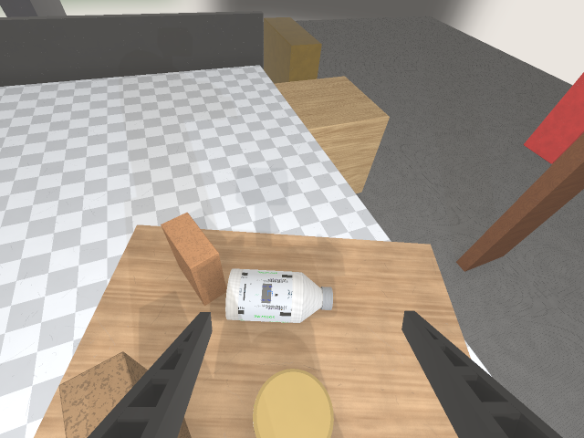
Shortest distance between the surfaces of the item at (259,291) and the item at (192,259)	1.0cm
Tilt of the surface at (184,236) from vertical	90°
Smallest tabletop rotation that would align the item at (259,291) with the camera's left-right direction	1°
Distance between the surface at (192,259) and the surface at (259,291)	8.8cm
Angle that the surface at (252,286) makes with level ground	6°
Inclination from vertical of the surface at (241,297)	57°
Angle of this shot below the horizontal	50°
